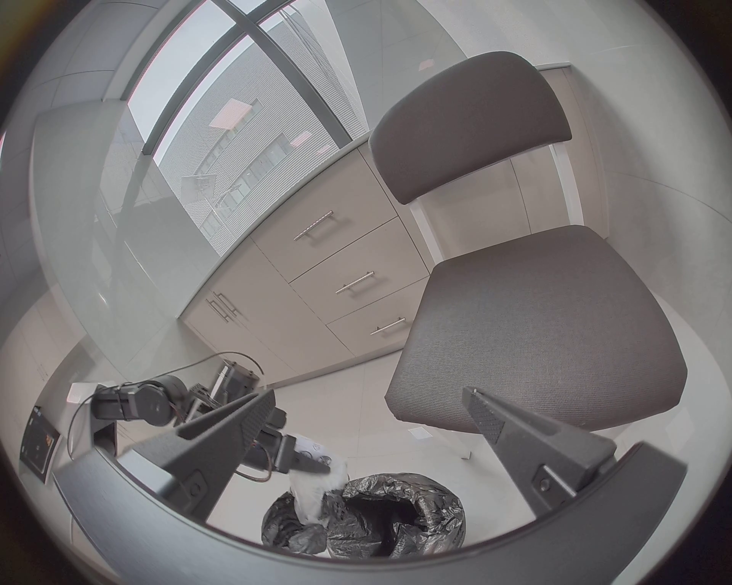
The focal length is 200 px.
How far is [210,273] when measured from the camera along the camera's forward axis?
0.687m

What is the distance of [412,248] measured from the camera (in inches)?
23.39

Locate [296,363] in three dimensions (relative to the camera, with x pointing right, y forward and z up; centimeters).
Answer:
(-35.3, 95.1, -35.8)

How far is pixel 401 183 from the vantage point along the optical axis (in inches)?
15.22

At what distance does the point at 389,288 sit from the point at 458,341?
0.438 metres

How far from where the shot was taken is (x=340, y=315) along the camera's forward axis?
0.760m

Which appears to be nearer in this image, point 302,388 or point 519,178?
point 519,178

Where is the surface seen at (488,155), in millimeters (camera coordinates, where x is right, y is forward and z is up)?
(232, 288, 260)

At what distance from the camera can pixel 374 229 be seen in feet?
1.875

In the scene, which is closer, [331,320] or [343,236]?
[343,236]

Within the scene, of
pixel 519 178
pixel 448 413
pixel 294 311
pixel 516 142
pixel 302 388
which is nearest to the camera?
pixel 448 413

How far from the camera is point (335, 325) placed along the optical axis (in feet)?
2.583

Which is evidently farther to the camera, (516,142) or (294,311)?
(294,311)

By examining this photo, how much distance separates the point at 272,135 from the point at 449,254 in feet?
3.505

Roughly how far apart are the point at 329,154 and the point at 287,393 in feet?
4.596

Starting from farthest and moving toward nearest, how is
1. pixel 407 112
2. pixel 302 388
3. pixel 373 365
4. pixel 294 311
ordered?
pixel 302 388, pixel 373 365, pixel 294 311, pixel 407 112

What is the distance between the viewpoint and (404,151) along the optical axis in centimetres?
34.4

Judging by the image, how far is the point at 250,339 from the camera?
2.916 ft

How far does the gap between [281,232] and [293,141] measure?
0.649m

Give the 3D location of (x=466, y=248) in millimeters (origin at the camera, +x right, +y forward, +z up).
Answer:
(316, 575, 142)

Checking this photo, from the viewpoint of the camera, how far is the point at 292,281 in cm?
68.9

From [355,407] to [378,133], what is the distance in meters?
0.946

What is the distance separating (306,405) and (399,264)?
875 millimetres
